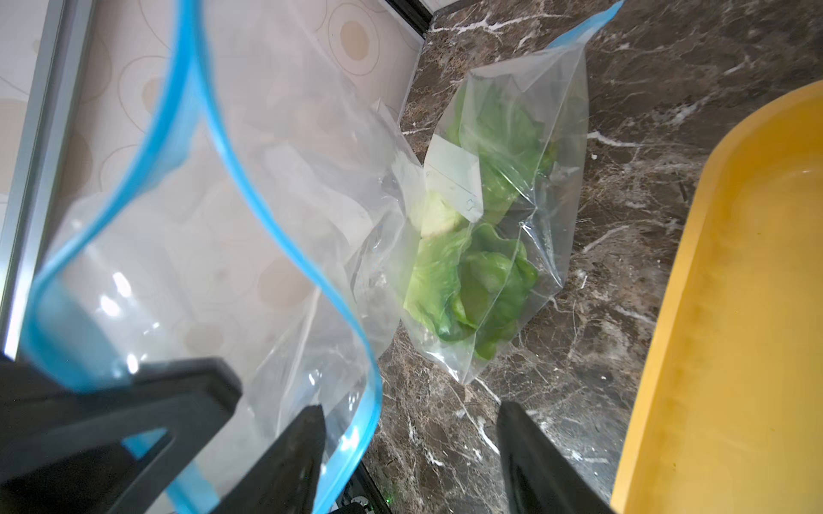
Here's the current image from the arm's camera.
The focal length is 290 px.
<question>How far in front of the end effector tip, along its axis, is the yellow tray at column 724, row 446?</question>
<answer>Roughly 5.9cm</answer>
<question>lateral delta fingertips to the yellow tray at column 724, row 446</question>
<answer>Right 21.2cm</answer>
